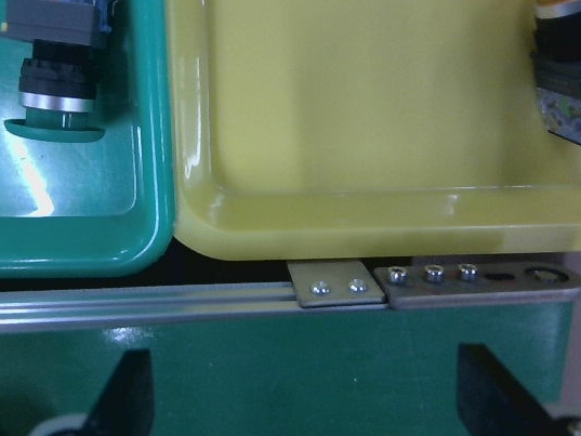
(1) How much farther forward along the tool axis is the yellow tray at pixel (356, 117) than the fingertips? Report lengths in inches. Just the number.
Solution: 3.5
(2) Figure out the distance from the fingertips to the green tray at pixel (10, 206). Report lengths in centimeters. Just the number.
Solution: 15.7
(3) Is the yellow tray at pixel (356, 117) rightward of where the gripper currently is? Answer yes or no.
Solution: Yes
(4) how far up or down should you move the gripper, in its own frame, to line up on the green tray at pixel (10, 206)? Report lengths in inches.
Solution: up: 1.4
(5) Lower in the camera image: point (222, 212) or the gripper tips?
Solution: The gripper tips
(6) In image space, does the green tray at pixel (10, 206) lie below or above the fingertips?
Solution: Above
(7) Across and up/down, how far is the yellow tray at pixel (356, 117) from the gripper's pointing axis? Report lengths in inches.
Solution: right: 1.3, up: 3.0
